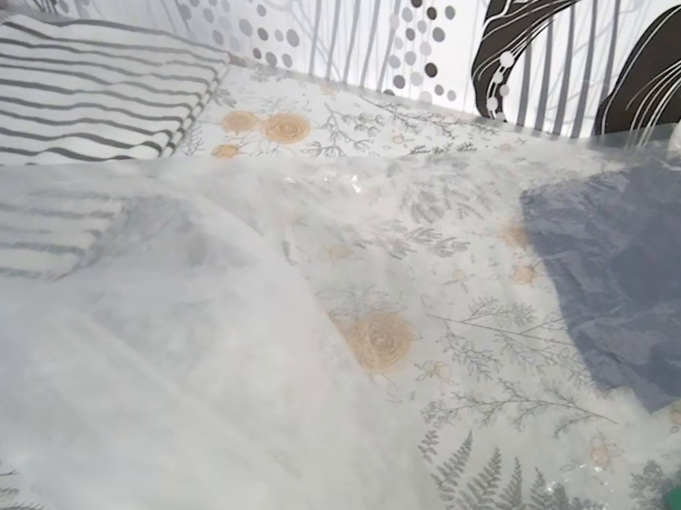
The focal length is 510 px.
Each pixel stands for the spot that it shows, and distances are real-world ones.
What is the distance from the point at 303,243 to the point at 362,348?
9.6cm

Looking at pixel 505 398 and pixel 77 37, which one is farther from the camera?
pixel 77 37

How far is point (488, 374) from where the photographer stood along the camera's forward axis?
0.311 m

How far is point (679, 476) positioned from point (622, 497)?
4.1 centimetres

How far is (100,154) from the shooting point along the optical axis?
45.0 centimetres

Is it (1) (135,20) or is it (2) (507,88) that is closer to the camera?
(2) (507,88)

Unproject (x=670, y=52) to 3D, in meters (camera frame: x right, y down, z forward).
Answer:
(0.277, -0.159, 0.405)

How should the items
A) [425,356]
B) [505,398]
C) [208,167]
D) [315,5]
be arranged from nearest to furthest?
1. [505,398]
2. [425,356]
3. [208,167]
4. [315,5]

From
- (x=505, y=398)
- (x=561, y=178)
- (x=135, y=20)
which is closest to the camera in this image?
(x=505, y=398)

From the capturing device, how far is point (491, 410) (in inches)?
11.63

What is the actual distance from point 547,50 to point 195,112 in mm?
310

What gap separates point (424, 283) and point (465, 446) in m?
0.116

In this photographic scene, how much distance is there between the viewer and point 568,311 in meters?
0.336

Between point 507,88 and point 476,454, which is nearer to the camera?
point 476,454

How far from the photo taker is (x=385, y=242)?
388 millimetres

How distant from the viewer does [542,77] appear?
46.3 centimetres

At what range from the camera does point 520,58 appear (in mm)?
460

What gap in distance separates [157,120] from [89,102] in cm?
6.1

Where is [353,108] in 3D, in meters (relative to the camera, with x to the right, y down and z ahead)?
(0.017, -0.122, 0.493)

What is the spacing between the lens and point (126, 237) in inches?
15.77

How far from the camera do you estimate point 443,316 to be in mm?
342

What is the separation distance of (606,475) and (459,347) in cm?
11.5

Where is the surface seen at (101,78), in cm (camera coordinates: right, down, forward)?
(-19.7, -13.7, 51.1)
